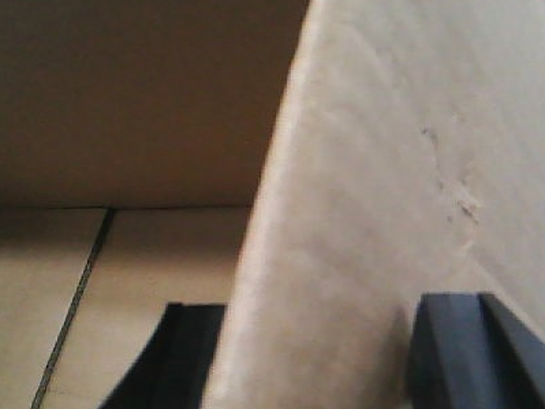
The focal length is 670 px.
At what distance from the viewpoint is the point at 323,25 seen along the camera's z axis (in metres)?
0.10

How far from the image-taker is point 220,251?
393 mm

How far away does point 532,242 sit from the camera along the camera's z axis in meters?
0.19

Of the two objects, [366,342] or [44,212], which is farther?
[44,212]

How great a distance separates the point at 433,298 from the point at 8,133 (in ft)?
1.04

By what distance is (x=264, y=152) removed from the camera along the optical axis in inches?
13.17

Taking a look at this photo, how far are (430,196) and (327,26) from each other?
43 millimetres

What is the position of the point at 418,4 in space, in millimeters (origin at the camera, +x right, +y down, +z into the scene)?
(26, -36, 118)

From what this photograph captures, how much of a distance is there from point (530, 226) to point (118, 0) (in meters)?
0.15

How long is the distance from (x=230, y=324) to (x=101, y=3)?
0.605 feet

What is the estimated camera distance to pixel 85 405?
15.00 inches

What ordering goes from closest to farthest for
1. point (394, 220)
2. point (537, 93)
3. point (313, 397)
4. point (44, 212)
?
point (313, 397) → point (394, 220) → point (537, 93) → point (44, 212)

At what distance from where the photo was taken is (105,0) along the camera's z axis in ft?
0.77

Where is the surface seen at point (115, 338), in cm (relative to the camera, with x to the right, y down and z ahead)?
(-8.7, 7.5, 39.4)

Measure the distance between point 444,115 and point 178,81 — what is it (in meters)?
0.18

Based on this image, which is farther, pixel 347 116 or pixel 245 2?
pixel 245 2

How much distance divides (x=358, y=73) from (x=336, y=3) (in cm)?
1.1

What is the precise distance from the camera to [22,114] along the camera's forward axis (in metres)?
0.35

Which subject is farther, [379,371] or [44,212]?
[44,212]

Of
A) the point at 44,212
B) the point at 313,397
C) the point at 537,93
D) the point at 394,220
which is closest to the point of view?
the point at 313,397

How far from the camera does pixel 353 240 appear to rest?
0.10 meters

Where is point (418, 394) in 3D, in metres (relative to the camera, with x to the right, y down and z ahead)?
(0.022, 0.028, 0.101)

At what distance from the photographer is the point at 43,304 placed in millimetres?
428
